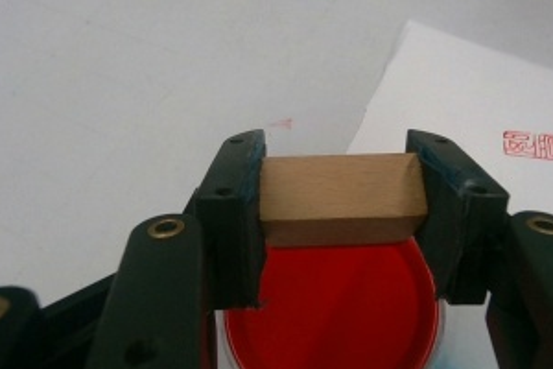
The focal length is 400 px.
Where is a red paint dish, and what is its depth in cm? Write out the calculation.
Position in the image: (332, 345)
Opposite edges: (228, 335), (437, 321)
Span in pixels = √((437 − 228)² + (335 − 321)²) = 209 px
True span ≈ 7.2 cm
Distance = focal length × true span / span in pixels = 400 × 7.2 / 209 = 13.8 cm
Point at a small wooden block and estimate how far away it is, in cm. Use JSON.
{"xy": [338, 200], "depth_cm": 8.4}
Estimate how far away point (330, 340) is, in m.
0.137
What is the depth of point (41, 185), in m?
0.191
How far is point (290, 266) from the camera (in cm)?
14.9
